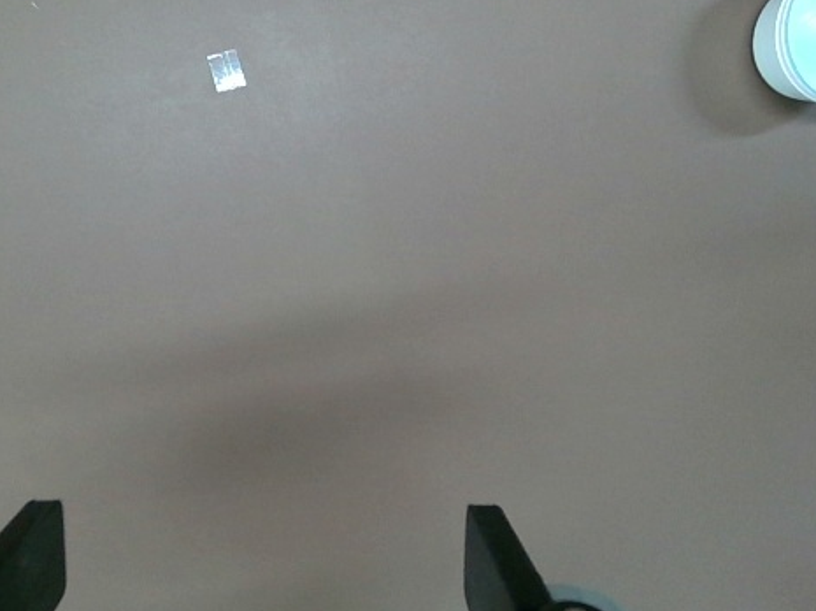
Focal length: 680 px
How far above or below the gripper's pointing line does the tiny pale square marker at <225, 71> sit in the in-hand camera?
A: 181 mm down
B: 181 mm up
B
